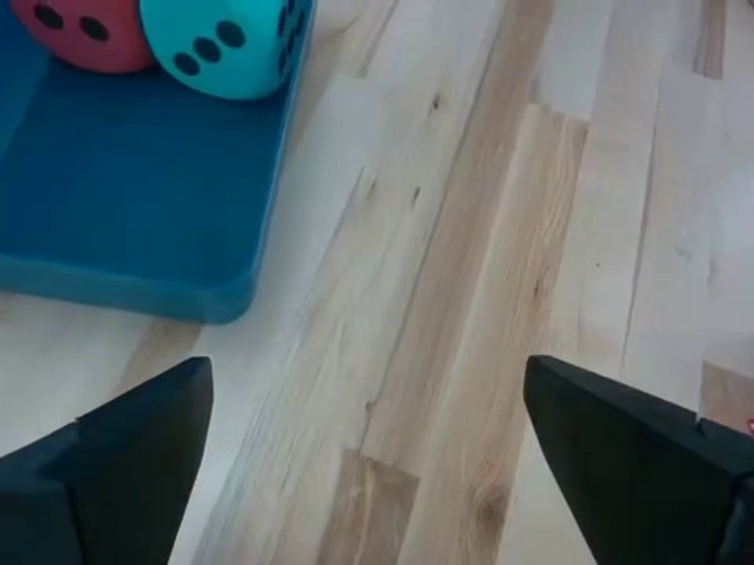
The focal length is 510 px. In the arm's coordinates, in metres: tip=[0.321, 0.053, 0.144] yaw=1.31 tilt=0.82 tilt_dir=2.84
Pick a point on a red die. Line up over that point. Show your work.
Red die: at (87, 30)
Spot straight below the gripper: (340, 470)
Error right in the picture ≈ -0.151 m
Error up in the picture ≈ 0.240 m
Picture right, in the arm's axes = (cos(yaw), sin(yaw)) = (cos(1.31), sin(1.31)) = (0.258, 0.966)
Picture up, in the arm's axes = (-sin(yaw), cos(yaw)) = (-0.966, 0.258)
Move = error right × picture right + error up × picture up = -0.151 × (0.258, 0.966) + 0.240 × (-0.966, 0.258) = (-0.271, -0.084) m
Goal = tip + move = (0.321, 0.053) + (-0.271, -0.084) = (0.050, -0.031) m
Length of the move = √((-0.271)² + (-0.084)²) = 0.284 m
Lined up before moving (within 0.02 m)? 0.284 ≥ 0.02, so no
